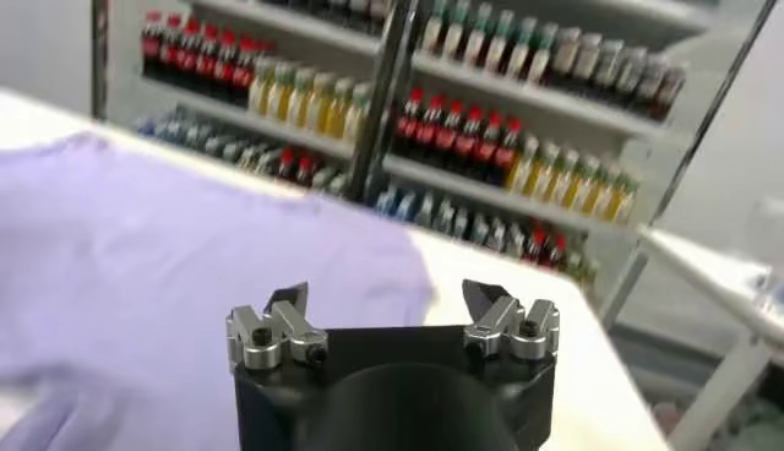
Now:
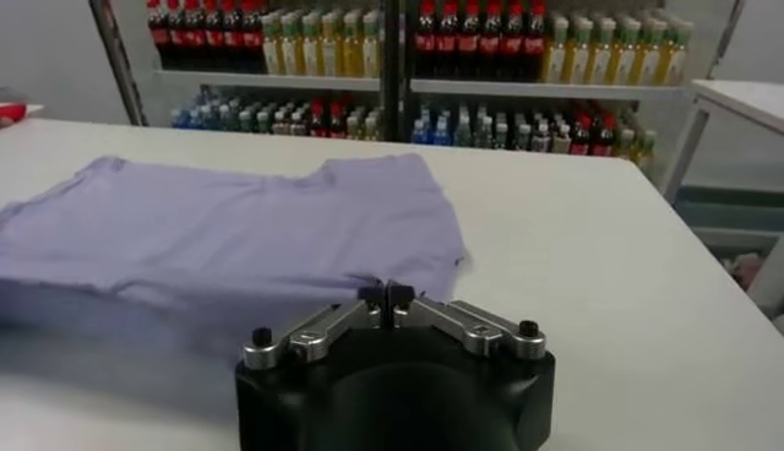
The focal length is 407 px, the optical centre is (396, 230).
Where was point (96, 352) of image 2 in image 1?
out of view
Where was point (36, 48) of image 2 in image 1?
out of view
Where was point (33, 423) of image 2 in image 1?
out of view
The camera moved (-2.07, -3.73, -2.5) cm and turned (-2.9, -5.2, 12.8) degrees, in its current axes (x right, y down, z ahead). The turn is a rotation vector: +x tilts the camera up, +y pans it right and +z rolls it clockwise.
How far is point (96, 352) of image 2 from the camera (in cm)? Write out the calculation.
In image 1: out of view, so can't triangulate
Depth ≈ 32.5 cm
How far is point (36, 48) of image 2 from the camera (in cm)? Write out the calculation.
In image 1: out of view, so can't triangulate
Depth ≈ 218.8 cm
